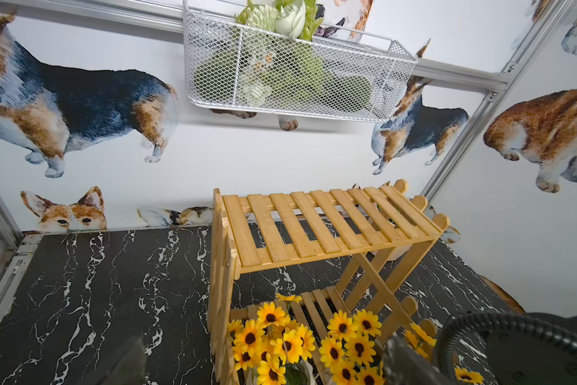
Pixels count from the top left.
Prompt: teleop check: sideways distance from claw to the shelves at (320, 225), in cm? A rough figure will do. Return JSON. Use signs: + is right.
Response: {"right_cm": 6}

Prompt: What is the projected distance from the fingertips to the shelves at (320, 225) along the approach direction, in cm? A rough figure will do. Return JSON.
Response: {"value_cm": 18}

